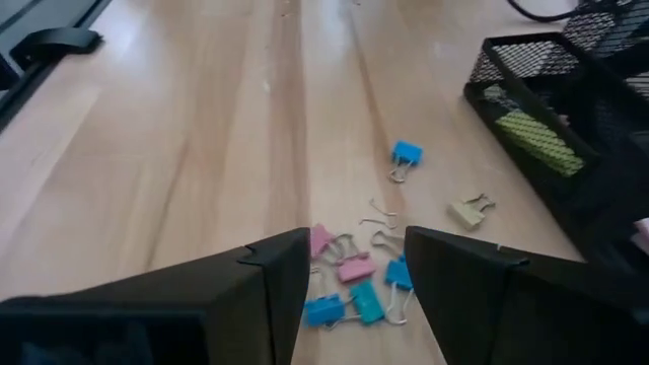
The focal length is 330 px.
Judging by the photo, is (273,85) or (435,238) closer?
(435,238)

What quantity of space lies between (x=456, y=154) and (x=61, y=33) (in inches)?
12.29

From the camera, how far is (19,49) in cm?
25.4

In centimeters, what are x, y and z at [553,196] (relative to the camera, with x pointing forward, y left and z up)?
(16.5, -11.5, -0.7)

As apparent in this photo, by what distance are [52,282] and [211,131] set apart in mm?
108

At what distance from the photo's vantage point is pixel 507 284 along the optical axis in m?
0.062

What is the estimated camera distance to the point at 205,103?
219mm

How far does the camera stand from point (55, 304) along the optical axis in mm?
42

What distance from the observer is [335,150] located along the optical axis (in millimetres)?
193

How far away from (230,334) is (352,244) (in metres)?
0.108

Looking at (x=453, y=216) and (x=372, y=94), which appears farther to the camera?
(x=372, y=94)

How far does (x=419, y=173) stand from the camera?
183mm

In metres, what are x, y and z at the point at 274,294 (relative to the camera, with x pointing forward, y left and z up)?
(0.072, 0.011, -0.024)

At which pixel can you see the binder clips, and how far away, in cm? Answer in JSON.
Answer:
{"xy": [352, 275], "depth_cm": 14.5}

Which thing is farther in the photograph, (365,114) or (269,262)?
(365,114)

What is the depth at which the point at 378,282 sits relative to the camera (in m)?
0.144

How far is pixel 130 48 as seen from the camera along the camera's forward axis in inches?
10.29

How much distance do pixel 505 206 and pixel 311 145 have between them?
4.36 inches
